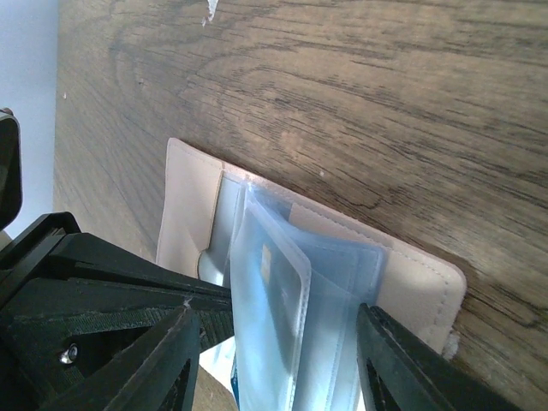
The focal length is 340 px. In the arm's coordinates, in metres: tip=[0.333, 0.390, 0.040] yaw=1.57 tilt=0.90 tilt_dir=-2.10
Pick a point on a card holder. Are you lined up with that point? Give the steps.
Card holder: pixel (193, 183)
Going straight down, the gripper lands at: (286, 322)
Gap right in the image ≈ -0.086 m
Gap up in the image ≈ 0.043 m
Image right, in the arm's axes = (cos(yaw), sin(yaw)) = (cos(1.57), sin(1.57)) = (0.001, 1.000)
Image up, in the arm's axes = (-sin(yaw), cos(yaw)) = (-1.000, 0.001)
Move = gap right * image right + gap up * image up = -0.086 * (0.001, 1.000) + 0.043 * (-1.000, 0.001) = (-0.043, -0.086) m
Goal = tip + move = (0.333, 0.390) + (-0.043, -0.086) = (0.290, 0.304) m
Distance to move = sqrt((-0.043)^2 + (-0.086)^2) = 0.096 m
Lined up (within 0.02 m)? 0.096 >= 0.02, so no
